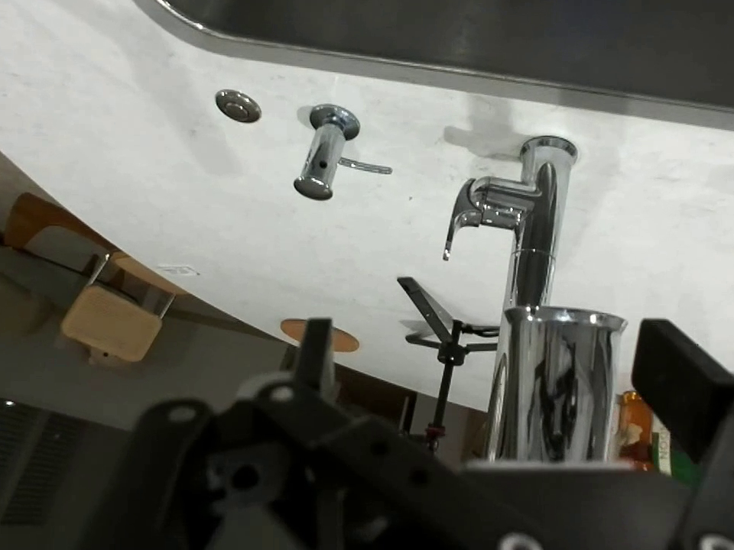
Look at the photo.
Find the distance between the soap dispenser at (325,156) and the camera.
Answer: ~51.6 centimetres
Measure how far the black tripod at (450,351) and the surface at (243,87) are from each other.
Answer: ~63.3 centimetres
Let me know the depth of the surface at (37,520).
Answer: ~575.0 centimetres
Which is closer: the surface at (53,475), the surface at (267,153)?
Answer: the surface at (267,153)
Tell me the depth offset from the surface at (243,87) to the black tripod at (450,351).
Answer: ~47.7 centimetres
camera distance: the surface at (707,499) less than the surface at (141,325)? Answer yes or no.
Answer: yes
